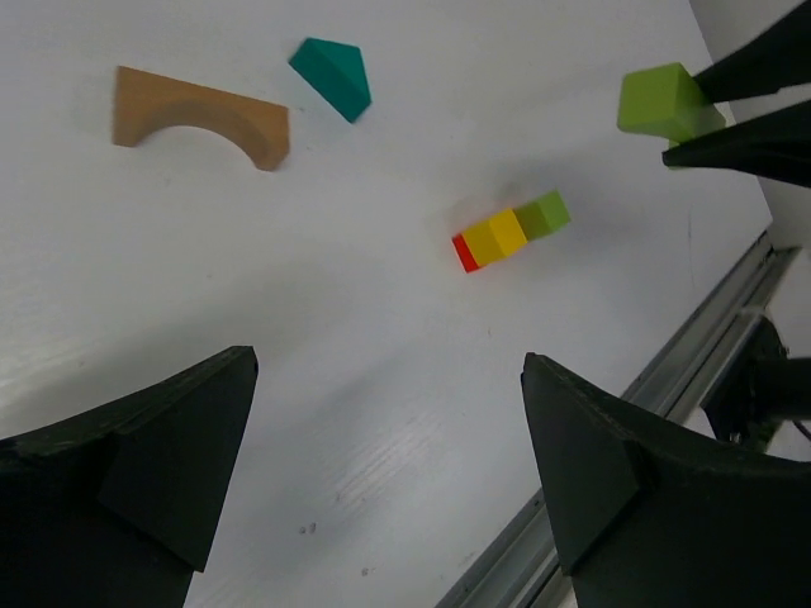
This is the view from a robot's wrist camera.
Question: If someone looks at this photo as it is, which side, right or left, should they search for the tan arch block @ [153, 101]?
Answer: left

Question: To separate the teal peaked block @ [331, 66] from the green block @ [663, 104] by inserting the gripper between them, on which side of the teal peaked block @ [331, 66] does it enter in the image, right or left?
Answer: right

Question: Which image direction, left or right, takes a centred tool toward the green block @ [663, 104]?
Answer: right

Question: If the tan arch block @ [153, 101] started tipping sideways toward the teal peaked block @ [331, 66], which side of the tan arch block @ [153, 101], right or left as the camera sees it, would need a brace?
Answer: right

